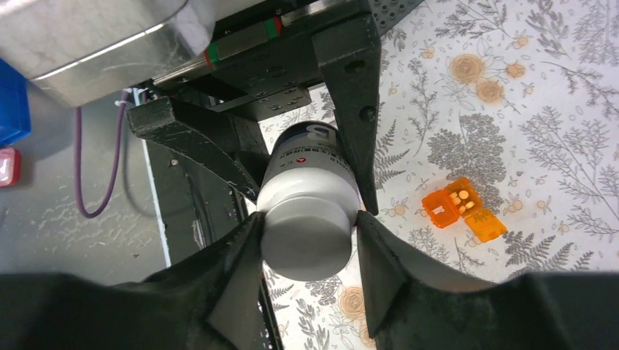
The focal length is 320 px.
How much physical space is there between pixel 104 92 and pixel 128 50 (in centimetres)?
1.4

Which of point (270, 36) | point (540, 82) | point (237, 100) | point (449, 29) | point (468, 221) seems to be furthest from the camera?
point (449, 29)

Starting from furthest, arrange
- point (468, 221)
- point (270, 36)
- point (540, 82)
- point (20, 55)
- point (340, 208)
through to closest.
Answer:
point (540, 82) → point (468, 221) → point (340, 208) → point (270, 36) → point (20, 55)

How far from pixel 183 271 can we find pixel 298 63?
91 mm

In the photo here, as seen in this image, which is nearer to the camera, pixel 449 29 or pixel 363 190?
pixel 363 190

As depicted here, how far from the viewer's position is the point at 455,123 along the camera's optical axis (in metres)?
0.392

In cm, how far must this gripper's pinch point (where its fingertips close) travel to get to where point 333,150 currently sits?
3.7

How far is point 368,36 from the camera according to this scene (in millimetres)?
102

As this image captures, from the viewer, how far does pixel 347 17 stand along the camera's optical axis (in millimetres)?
102

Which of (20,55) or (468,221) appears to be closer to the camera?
(20,55)

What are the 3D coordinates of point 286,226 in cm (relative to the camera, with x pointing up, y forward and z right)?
(-1.9, 12.8, -1.1)

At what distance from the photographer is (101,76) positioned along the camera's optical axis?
0.068 metres

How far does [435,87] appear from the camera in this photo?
0.405m

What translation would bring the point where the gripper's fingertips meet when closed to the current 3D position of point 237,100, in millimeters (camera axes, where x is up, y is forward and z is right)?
(59, 14, -38)

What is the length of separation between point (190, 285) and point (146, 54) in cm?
4.9

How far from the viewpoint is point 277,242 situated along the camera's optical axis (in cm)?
13.1

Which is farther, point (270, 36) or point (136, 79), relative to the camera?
point (270, 36)

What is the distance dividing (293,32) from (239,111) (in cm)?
7.6

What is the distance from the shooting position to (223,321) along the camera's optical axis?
0.077 meters

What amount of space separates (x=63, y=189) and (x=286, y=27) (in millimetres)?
607

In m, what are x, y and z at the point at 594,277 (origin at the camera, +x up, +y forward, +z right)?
(-0.011, 0.034, 0.031)

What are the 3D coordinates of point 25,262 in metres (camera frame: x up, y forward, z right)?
(-0.145, 0.536, -0.493)

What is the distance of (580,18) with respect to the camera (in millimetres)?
373

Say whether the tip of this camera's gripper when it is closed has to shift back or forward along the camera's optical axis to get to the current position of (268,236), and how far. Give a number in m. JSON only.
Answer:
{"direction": "back", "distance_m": 0.019}

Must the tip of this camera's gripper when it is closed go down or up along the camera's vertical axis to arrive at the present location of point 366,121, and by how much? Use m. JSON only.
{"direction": "up", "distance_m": 0.044}

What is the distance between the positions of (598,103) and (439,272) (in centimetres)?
42.1

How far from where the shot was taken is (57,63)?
0.065m
